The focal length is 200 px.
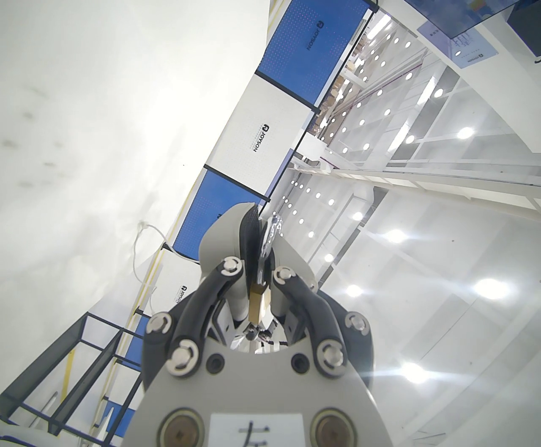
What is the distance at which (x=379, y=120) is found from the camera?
10.05 metres

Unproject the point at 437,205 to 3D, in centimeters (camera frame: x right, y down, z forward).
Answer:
(578.9, -59.8, 644.3)

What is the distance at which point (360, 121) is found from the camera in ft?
37.74

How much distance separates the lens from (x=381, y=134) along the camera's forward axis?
9660 millimetres

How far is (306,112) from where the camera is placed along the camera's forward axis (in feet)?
8.77

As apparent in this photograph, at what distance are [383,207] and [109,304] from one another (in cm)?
956.0

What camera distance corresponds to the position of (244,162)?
2942 millimetres

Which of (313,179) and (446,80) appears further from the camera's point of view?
(313,179)

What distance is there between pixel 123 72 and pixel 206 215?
10.538ft

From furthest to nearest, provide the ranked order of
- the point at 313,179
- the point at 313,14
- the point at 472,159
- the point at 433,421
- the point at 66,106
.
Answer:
1. the point at 313,179
2. the point at 472,159
3. the point at 433,421
4. the point at 313,14
5. the point at 66,106

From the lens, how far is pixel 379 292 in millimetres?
7339

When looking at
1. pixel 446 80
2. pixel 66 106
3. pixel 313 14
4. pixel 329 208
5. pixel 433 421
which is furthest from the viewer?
pixel 329 208

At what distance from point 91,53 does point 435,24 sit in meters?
3.35

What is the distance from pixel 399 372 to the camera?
18.999 feet

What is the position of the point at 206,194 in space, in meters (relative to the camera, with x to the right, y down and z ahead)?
(-0.866, -0.452, 3.136)

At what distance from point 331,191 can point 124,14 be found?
1309.1 cm

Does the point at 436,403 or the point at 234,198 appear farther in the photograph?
the point at 436,403

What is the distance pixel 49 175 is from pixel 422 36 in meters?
4.01

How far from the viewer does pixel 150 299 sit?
13.471 ft

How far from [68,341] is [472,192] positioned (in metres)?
8.35

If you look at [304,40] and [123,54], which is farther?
[304,40]

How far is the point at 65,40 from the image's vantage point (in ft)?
0.30

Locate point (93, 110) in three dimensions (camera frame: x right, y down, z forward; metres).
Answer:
(-0.119, -0.079, 0.133)
